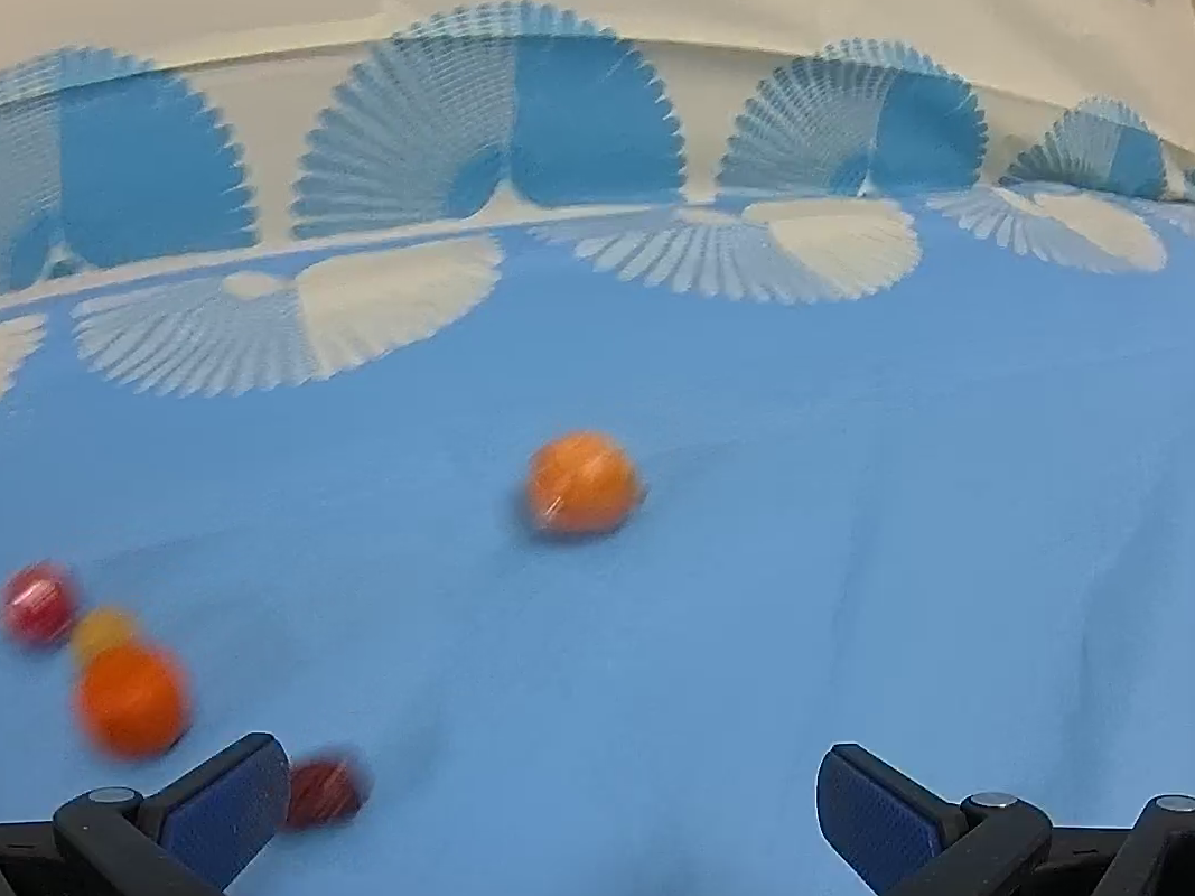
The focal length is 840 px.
Query: For this image, determine the depth of the wrapped orange fruit at (x=581, y=483). A rough figure will do.
Result: approximately 0.30m
Query: How much is the width of the wrapped orange fruit at (x=581, y=483)? A rough figure will do.
Result: approximately 0.04m
Query: How far is the dark red fruit at (x=327, y=792) from where the picture was taken? A rough figure will do.
Result: approximately 0.22m
